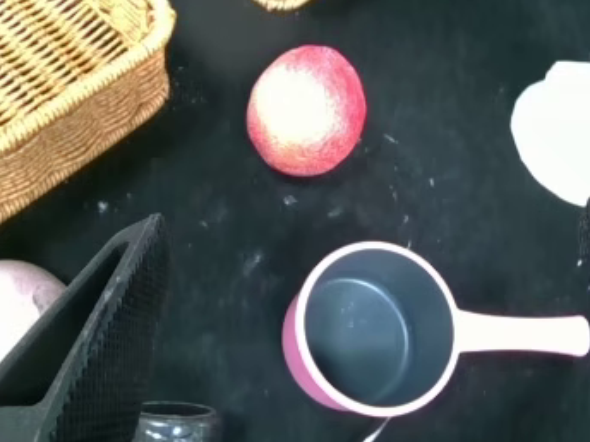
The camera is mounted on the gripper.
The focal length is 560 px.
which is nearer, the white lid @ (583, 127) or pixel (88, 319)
pixel (88, 319)

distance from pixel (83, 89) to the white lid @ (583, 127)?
330 mm

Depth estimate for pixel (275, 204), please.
342 mm

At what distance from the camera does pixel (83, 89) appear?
270 mm

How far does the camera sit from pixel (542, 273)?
366 mm

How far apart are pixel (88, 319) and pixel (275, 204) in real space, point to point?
259 mm

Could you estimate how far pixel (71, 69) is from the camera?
337 mm

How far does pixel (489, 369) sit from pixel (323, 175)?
160 mm

